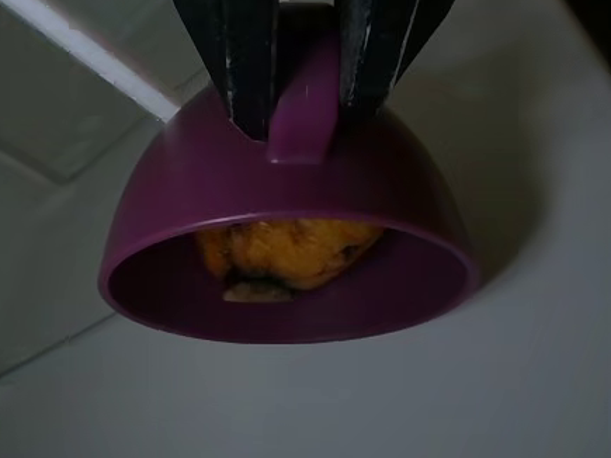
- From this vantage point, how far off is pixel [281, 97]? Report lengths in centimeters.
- It's roughly 8.3 cm from the lens.
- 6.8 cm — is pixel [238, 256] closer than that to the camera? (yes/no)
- No.
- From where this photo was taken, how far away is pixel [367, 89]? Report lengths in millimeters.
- The depth is 82 mm.
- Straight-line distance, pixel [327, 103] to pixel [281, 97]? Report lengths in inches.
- They're about 0.3 in apart.
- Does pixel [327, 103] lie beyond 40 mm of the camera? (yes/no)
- Yes.
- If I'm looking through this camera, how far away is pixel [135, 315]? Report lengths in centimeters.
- It's roughly 15.6 cm from the lens.
